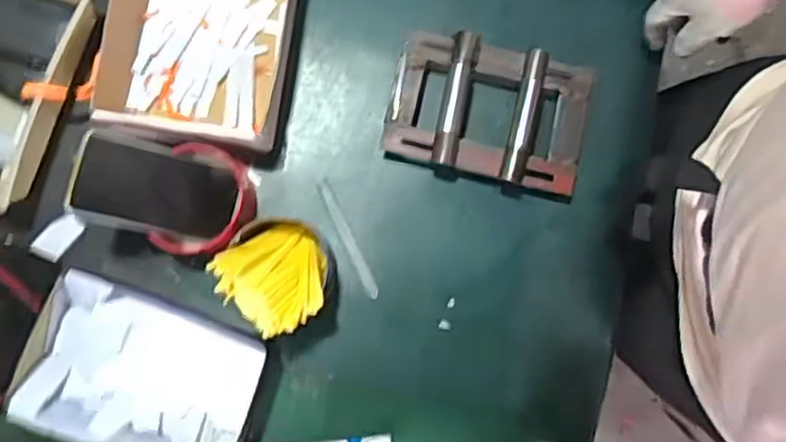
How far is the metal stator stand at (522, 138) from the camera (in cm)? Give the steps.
Edges: (392, 88), (586, 130)
Physical size ≈ 20.2 cm
Apparent size = √((586 - 392)² + (130 - 88)²) = 198 px
Focal length ≈ 700 px
Depth = focal length · physical size / apparent size = 700 · 20.2 / 198 = 71.4 cm
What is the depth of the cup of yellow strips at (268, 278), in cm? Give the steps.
Edges: (239, 232), (316, 316)
Physical size ≈ 10.8 cm
Apparent size = √((316 - 239)² + (316 - 232)²) = 114 px
Depth = focal length · physical size / apparent size = 700 · 10.8 / 114 = 66.3 cm
